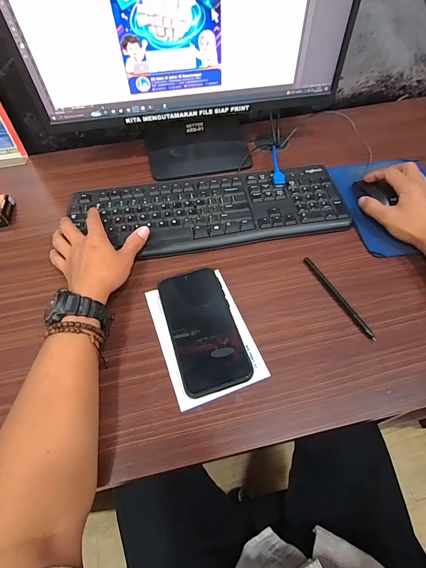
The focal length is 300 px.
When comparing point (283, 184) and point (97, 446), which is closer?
point (97, 446)

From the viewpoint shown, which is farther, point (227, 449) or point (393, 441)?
point (393, 441)

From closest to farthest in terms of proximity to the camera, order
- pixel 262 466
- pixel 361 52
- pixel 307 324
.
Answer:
pixel 307 324, pixel 361 52, pixel 262 466

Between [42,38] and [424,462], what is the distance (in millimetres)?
1367

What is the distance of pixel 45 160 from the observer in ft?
1.986

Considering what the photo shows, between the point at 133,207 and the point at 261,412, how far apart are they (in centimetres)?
35.4

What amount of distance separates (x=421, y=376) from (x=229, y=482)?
772 mm

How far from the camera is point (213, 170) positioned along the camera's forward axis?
1.814 feet

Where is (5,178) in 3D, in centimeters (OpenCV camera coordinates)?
(-39.9, -20.3, 58.4)

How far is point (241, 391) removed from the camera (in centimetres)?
34.3

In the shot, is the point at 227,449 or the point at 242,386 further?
the point at 242,386

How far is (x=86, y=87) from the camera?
1.563ft

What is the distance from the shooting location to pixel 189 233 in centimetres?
45.5

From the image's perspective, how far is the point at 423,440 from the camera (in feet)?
3.225

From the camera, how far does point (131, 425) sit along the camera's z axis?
1.066 ft

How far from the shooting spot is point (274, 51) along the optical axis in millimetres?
480

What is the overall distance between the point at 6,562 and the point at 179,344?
220 mm

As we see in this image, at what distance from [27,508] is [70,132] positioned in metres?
0.654

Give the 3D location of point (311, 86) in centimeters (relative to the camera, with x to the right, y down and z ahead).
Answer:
(16.9, -34.1, 52.4)

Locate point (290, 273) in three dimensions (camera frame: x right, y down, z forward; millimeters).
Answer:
(110, -15, 432)

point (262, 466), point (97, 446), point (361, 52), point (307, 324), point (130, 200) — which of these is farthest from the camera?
point (262, 466)

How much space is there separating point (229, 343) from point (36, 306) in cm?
26.6

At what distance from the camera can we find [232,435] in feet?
1.038
